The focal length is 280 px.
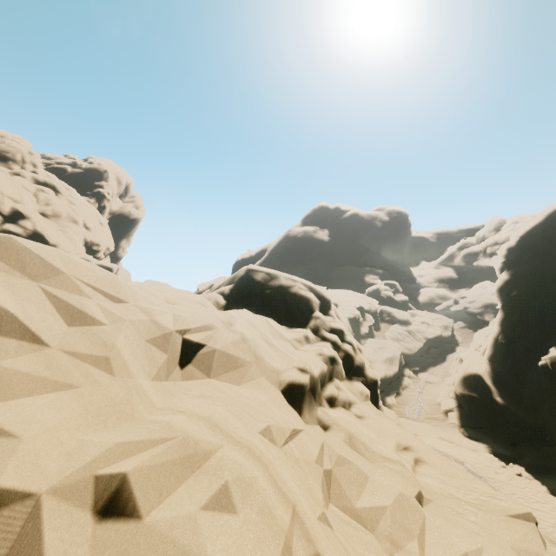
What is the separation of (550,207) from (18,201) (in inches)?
2314

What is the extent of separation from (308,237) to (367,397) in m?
72.4

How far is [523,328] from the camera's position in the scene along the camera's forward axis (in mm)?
23156

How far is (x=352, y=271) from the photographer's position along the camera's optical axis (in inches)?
2864

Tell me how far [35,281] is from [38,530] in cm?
276

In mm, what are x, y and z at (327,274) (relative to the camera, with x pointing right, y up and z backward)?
(13331, 811, -74188)

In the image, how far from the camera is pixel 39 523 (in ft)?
6.43

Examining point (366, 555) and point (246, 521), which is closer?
point (246, 521)

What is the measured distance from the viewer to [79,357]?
3289mm

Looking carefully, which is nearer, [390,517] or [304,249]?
[390,517]

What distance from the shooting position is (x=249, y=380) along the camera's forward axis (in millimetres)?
5094

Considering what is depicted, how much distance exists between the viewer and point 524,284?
23578 mm

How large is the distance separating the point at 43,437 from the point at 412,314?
55.9 meters

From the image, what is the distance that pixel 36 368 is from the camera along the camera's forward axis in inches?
114

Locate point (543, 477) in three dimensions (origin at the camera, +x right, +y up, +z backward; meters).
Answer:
(17.83, -13.39, -18.67)

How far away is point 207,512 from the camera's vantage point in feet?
7.39

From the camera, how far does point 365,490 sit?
4602 mm

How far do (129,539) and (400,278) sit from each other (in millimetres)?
82729

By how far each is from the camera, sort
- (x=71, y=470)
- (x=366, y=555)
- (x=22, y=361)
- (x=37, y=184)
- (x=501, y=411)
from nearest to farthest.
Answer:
(x=71, y=470) → (x=22, y=361) → (x=366, y=555) → (x=501, y=411) → (x=37, y=184)

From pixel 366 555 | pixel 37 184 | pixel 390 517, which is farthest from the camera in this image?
pixel 37 184

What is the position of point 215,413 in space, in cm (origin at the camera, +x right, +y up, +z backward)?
(-78, -167, -344)

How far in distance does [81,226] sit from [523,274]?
54.0 meters

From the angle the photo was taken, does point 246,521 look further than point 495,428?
No
